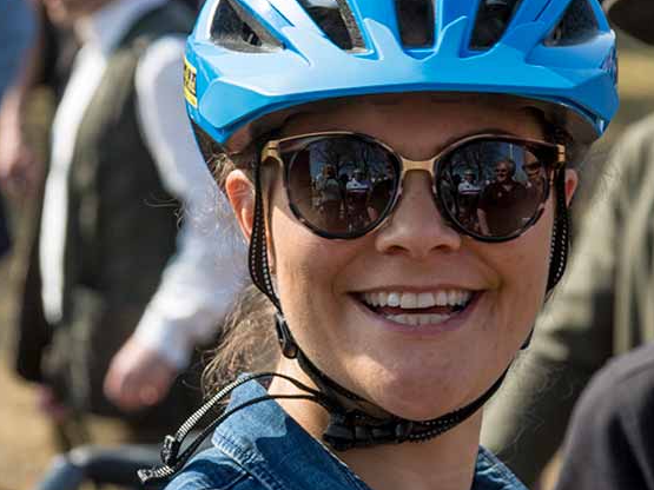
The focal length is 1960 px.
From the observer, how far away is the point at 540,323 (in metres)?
4.14

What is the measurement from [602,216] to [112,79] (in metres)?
2.33

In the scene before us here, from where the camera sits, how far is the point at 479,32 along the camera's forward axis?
2.09 metres

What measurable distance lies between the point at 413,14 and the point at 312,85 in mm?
143

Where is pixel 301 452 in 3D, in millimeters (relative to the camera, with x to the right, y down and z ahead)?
(-27, 212, 1996)

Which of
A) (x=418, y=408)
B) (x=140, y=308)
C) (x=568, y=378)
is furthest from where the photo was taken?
(x=140, y=308)

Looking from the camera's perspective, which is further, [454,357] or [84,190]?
[84,190]

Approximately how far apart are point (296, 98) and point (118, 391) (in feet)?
12.9

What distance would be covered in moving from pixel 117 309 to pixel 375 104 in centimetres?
418

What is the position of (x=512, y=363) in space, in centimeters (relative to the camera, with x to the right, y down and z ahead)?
(21, 13, 222)

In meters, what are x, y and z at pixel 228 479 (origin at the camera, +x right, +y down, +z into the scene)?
(-0.10, 0.23, 1.95)

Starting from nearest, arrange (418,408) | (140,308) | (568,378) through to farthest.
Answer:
(418,408), (568,378), (140,308)

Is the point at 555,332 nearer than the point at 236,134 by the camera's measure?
No

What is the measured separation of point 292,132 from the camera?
2097mm

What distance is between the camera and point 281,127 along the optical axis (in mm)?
2115

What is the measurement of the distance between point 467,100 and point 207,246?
3.72 metres

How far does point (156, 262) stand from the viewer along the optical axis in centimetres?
611

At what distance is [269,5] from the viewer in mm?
2135

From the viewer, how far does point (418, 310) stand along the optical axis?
2.10 meters

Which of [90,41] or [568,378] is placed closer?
[568,378]

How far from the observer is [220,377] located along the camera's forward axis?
2362mm

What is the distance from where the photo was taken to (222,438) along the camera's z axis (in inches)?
79.5

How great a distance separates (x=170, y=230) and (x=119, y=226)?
16 centimetres
